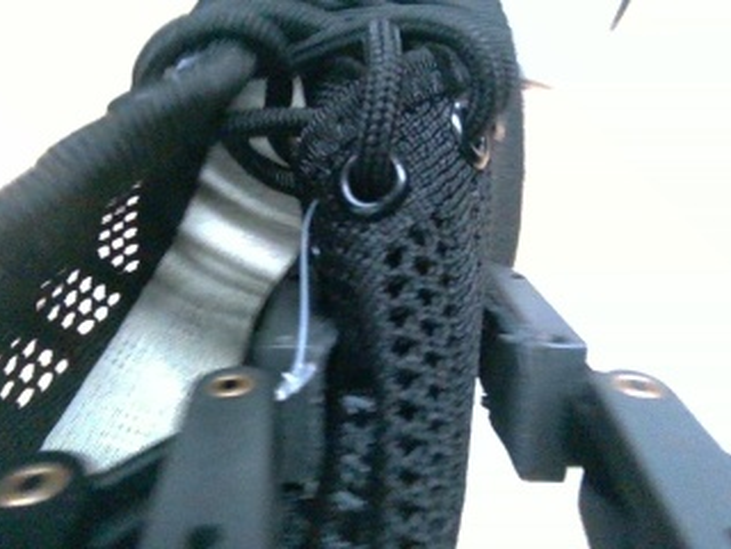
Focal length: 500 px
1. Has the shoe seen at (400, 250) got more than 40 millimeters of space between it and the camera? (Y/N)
Y.
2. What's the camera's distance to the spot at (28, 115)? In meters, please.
0.182 meters.
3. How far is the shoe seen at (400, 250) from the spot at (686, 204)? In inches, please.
5.9 inches.
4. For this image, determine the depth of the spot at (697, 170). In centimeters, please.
18.4 centimeters.
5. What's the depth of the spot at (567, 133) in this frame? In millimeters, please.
190 millimeters.
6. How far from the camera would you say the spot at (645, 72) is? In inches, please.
8.2 inches.
